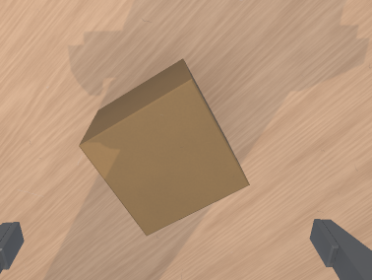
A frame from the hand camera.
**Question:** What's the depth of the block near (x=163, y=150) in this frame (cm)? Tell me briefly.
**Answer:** 14.5 cm.

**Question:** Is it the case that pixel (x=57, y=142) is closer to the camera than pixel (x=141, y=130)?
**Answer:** No

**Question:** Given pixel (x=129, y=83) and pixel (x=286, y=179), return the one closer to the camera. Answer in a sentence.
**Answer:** Pixel (x=129, y=83) is nearer.

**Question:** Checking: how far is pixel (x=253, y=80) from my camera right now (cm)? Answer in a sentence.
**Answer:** Its depth is about 19.4 cm.

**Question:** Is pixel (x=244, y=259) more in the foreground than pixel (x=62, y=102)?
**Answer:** No

